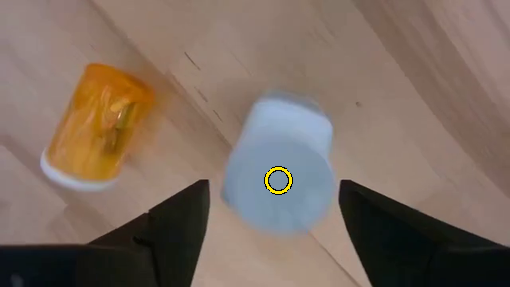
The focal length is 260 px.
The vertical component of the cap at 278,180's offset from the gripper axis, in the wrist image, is 1.1 centimetres up.
